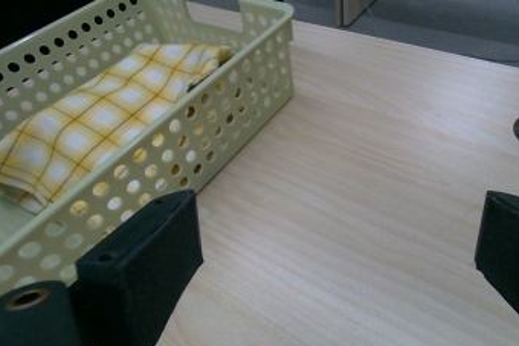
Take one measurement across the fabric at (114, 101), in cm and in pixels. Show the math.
Actual size ≈ 20.5 cm
Edges: (3, 189), (186, 45)
Size in pixels = √((186 - 3)² + (189 - 45)²) = 233 px
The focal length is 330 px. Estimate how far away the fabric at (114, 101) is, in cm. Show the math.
Depth = focal length × actual size / size in pixels = 330 × 20.5 / 233 = 29.0 cm
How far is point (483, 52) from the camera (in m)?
1.48
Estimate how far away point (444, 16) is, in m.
1.69
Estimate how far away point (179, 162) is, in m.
0.24
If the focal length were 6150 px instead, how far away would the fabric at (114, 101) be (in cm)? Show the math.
Depth = focal length × actual size / size in pixels = 6150 × 20.5 / 233 = 541.1 cm
